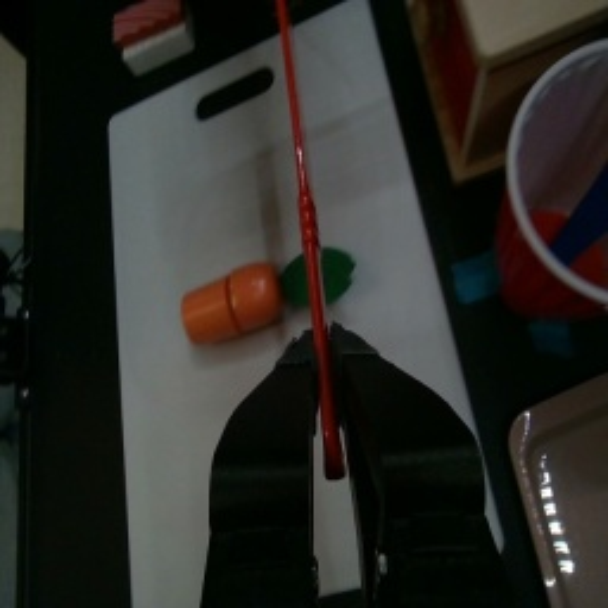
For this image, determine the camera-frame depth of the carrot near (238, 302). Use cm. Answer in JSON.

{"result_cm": 26.2}

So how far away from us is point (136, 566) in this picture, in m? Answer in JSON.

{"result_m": 0.274}

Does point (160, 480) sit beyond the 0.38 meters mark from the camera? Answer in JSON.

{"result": false}

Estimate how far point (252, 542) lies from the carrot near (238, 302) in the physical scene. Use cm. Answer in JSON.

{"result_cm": 20.0}

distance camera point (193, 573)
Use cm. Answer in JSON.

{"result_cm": 26.2}

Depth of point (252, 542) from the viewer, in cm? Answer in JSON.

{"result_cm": 6.9}

